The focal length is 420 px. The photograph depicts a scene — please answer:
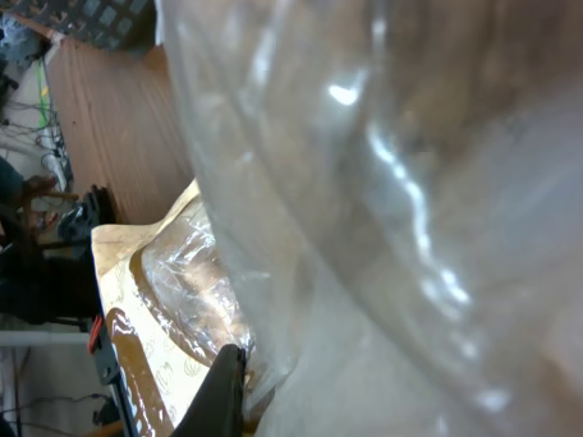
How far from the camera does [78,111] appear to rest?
0.66 metres

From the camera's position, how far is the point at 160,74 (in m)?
0.54

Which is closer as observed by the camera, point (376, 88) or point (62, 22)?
point (376, 88)

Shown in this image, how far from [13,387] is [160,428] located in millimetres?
2526

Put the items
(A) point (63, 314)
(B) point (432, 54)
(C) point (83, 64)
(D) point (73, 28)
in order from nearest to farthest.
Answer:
(B) point (432, 54) < (A) point (63, 314) < (D) point (73, 28) < (C) point (83, 64)

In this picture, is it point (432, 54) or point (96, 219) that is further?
point (96, 219)

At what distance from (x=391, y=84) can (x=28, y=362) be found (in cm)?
242.0

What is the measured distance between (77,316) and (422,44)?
0.46 meters

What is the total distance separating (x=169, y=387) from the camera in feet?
0.52

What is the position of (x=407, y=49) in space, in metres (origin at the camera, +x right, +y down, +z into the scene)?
(0.080, -0.117, 0.289)

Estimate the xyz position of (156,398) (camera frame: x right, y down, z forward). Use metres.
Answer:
(-0.053, 0.071, 0.161)

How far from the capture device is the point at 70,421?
1.76m

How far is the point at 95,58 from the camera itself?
0.66 metres

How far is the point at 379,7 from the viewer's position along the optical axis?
29.3cm

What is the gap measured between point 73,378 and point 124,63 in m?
1.71

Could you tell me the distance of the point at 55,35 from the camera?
79.5cm

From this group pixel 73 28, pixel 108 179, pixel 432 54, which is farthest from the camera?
pixel 108 179

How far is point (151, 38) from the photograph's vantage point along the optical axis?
55.7cm

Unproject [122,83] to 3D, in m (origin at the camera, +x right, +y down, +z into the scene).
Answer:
(-0.247, -0.196, 0.590)

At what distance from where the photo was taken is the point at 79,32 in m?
0.49

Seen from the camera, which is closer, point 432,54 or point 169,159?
point 432,54

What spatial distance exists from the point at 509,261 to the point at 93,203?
471 millimetres

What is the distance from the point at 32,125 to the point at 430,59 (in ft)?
9.69
